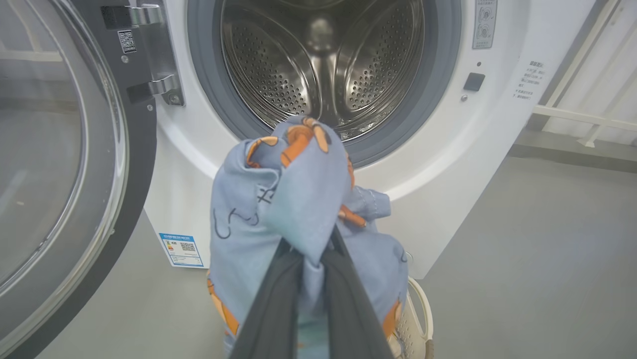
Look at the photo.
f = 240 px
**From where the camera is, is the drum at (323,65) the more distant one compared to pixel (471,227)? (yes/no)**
no

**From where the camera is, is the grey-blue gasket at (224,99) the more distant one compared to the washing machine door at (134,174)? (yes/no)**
yes

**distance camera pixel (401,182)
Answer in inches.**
15.8

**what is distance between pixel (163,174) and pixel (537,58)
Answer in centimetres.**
52.1

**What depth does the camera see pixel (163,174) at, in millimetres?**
371

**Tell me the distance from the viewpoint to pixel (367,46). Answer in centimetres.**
55.4

